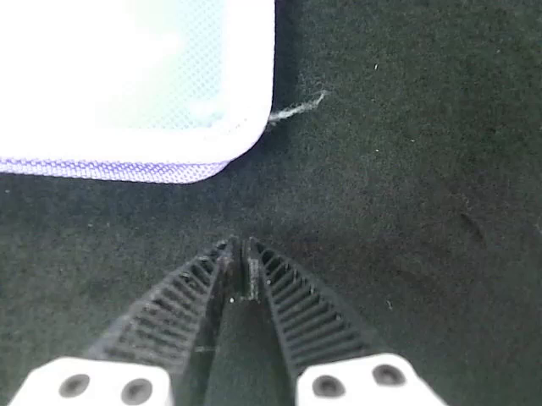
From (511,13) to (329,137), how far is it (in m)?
0.10

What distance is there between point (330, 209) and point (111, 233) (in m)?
0.09

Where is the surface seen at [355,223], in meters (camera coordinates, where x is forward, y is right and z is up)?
(0.153, 0.036, -0.010)

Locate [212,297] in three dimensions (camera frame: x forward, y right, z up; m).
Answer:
(0.108, -0.015, -0.028)

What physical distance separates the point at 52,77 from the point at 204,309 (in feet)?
0.35

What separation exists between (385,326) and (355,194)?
0.05m

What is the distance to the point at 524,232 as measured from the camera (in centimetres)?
15.7

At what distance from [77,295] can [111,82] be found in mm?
82

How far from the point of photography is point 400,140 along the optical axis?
15.7 centimetres

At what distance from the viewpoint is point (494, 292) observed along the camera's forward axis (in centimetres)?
15.5

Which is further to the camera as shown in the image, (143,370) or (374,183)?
(374,183)

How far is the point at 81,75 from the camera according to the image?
14.6 cm

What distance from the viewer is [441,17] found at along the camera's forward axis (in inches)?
6.37

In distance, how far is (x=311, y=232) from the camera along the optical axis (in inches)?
5.98

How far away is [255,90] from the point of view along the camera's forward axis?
13.3cm

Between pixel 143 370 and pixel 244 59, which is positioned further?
pixel 244 59

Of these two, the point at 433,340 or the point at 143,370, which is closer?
the point at 143,370

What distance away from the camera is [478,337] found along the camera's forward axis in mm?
153

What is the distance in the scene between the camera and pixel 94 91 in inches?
5.76

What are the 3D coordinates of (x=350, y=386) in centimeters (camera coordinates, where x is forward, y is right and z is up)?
(7.3, 1.6, -3.6)

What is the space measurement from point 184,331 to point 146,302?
0.047 feet
